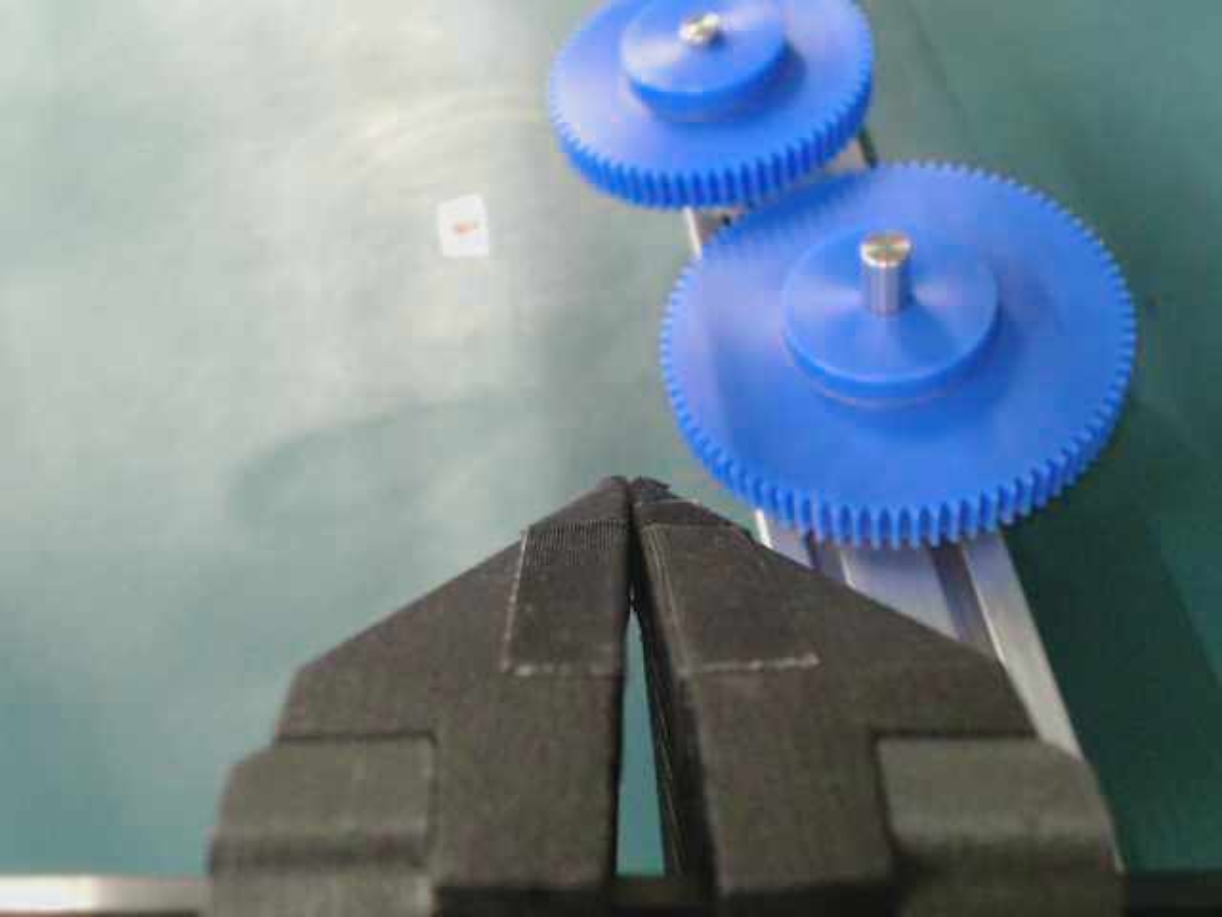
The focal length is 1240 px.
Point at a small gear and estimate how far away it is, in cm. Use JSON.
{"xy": [690, 104], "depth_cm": 35.2}
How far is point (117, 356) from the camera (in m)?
0.45
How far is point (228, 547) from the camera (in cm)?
39.0
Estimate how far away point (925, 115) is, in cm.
43.5
